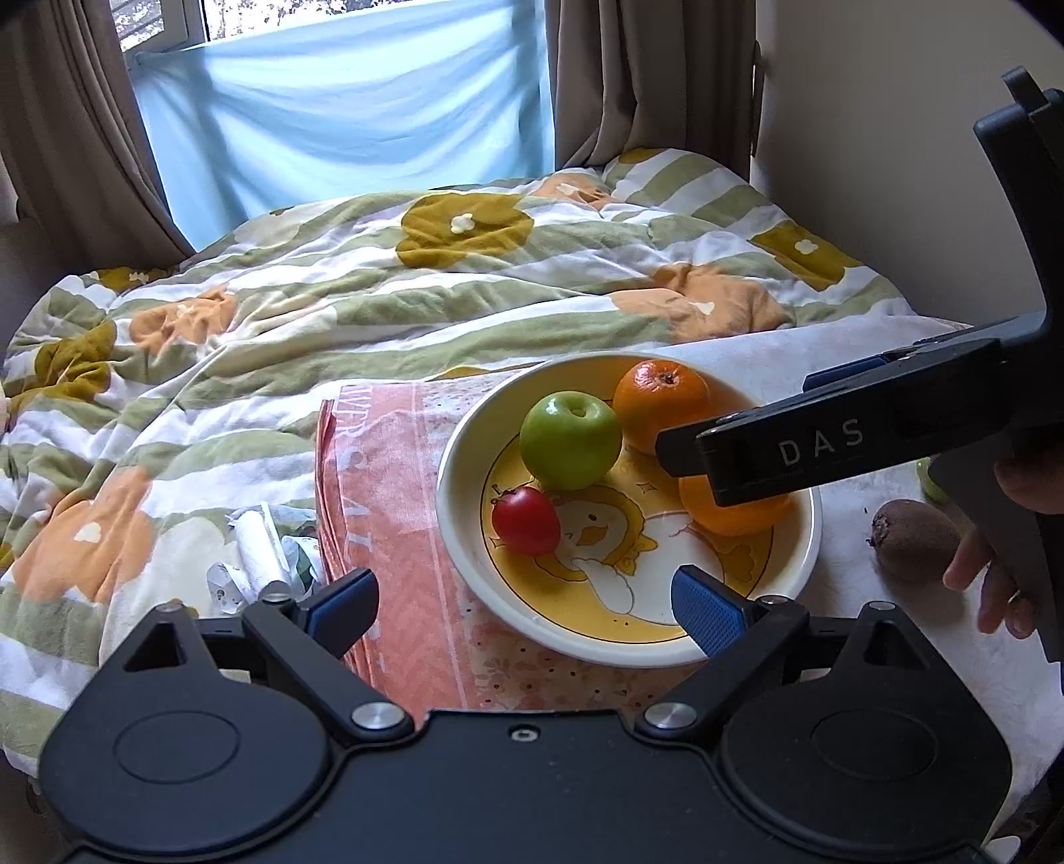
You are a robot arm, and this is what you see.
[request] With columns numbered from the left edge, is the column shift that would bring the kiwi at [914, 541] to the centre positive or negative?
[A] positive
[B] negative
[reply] [B] negative
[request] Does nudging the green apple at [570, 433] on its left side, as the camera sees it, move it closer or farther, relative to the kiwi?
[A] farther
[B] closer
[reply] [B] closer
